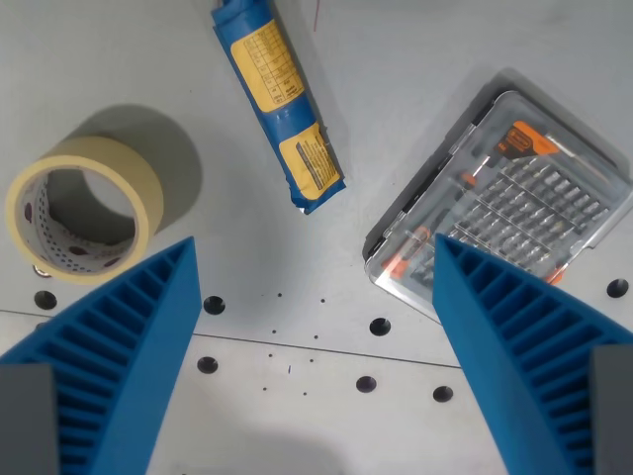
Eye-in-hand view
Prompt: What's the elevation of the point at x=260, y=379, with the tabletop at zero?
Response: It's 0 millimeters up.

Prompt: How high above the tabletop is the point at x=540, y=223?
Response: Its height is 19 millimeters.

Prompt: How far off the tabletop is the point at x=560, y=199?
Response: It's 19 millimeters up.

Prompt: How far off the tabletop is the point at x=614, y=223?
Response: It's 16 millimeters up.

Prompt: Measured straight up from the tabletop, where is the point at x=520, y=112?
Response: It's 20 millimeters up.

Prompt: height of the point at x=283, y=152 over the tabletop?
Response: It's 26 millimeters up.

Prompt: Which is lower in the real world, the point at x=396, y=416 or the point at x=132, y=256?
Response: It's the point at x=396, y=416.

